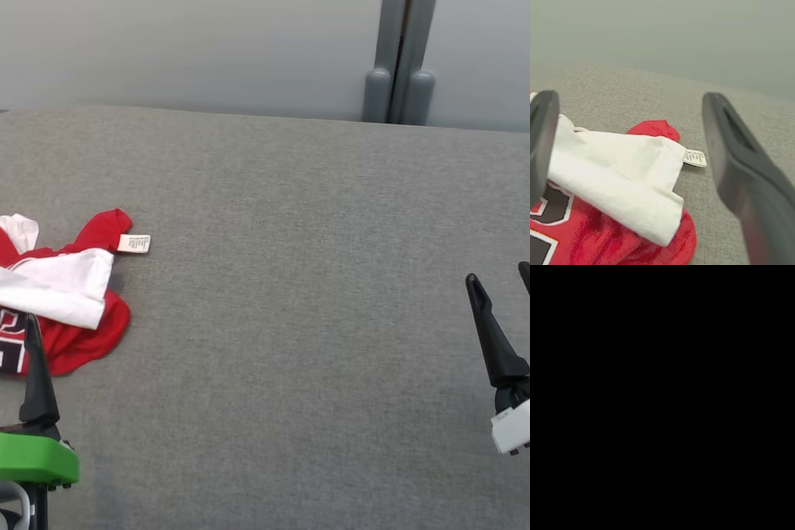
What's the range from the camera to the garment at (590, 220)? Measure in millimeters. -> 230 mm
Point (606, 13) closer than point (562, 228)? Write 1 for yes and 0 for no. -> 0
Work out how far point (589, 263) is from the camera's viewpoint. Measure in millimeters. -> 213 mm
Point (606, 13) from the garment at (590, 220), distance? Measure in millimeters. -> 646 mm
How far away from the viewer does point (688, 257) sit? Measure in millimeters. -> 254 mm
Along the viewing direction, how far away is point (623, 212)? Measure in millimeters. -> 221 mm
Compare the depth of point (575, 172) and point (735, 78). Which is farther? -> point (735, 78)
Point (589, 263) to point (562, 228), how far? Measure in millimeters. -> 25 mm
